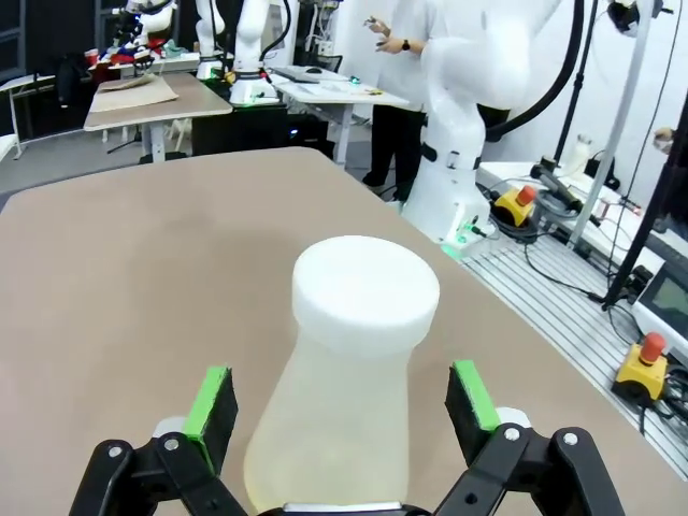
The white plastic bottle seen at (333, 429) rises 0.172 meters from the table.
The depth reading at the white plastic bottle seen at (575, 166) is 1.178 meters.
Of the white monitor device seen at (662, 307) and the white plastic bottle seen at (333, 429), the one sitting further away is the white monitor device.
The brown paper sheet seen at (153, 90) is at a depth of 1.603 meters.
